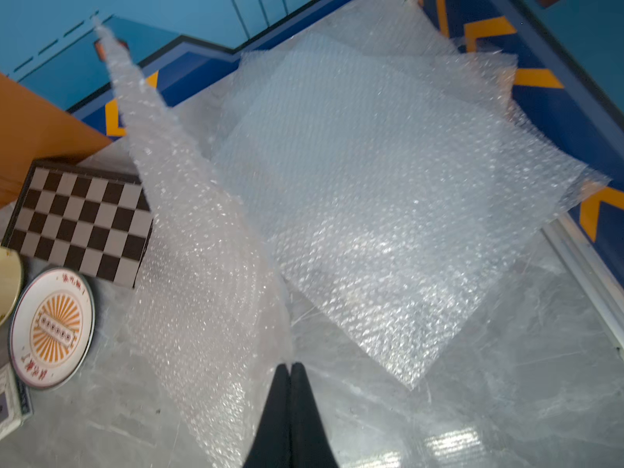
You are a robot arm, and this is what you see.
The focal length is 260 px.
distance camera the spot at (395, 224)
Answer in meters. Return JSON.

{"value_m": 0.354}

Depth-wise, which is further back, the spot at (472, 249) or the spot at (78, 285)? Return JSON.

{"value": "spot at (78, 285)"}

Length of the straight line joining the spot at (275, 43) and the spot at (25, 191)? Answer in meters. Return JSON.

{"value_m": 0.526}

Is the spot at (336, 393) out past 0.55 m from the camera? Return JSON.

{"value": false}

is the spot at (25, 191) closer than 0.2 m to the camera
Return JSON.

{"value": false}

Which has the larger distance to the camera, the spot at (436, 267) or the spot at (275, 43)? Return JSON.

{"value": "spot at (275, 43)"}

